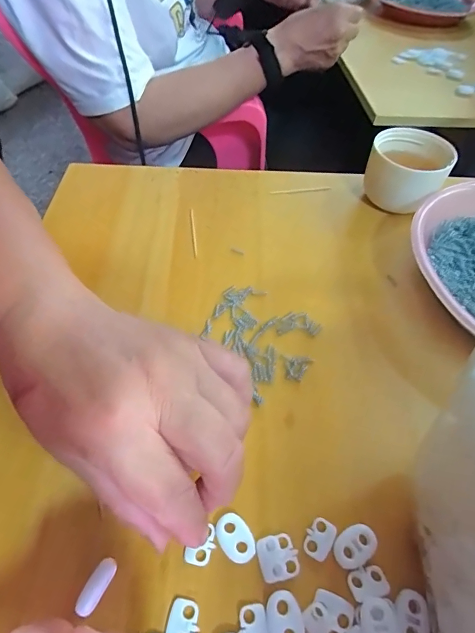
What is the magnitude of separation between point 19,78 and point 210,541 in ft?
5.95

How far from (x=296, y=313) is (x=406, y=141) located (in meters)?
0.20

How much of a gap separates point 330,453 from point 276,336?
0.08 meters

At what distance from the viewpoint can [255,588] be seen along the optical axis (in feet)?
0.59

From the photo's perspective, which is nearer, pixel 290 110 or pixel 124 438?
pixel 124 438

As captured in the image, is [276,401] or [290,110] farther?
[290,110]

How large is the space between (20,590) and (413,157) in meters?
0.42

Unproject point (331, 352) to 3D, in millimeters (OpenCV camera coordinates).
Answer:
(63, 25, 267)

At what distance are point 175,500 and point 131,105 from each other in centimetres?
50.5

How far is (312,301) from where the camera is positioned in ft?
0.96

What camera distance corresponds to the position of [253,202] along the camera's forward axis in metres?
0.35

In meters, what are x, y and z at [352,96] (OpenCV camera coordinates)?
(0.155, -0.295, 0.531)

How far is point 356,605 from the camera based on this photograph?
177 mm

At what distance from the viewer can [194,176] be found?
0.38 meters

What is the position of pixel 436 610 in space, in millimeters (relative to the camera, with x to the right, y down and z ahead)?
(87, 129, 173)

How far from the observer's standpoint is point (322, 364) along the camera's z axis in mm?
260

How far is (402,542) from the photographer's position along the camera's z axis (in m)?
0.20

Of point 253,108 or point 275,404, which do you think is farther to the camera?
point 253,108

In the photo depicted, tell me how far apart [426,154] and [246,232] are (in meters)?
0.18

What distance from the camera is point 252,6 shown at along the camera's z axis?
78.0cm

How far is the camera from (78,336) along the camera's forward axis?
0.17 metres

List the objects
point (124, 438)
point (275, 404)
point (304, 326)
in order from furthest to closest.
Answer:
point (304, 326), point (275, 404), point (124, 438)

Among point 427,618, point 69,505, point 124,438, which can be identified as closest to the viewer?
point 124,438
